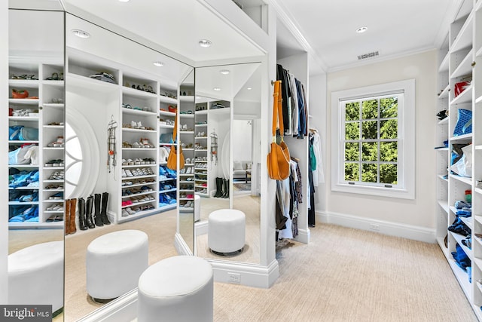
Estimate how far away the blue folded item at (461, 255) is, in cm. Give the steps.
Opposite edges: (455, 245), (471, 266)
Actual size ≈ 24.5 cm
Size in pixels = √((471 − 455)² + (266 − 245)²) = 26 px
Focal length ≈ 230 px
Depth = focal length × actual size ÷ size in pixels = 230 × 24.5 ÷ 26 = 216.7 cm
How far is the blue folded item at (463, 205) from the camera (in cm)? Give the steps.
Opposite edges: (454, 204), (471, 205)
Actual size ≈ 16.2 cm
Size in pixels = √((471 − 454)² + (205 − 204)²) = 17 px
Depth = focal length × actual size ÷ size in pixels = 230 × 16.2 ÷ 17 = 219.2 cm
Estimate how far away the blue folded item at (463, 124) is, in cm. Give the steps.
Opposite edges: (464, 108), (461, 135)
Actual size ≈ 24.5 cm
Size in pixels = √((464 − 461)² + (135 − 108)²) = 27 px
Depth = focal length × actual size ÷ size in pixels = 230 × 24.5 ÷ 27 = 208.7 cm
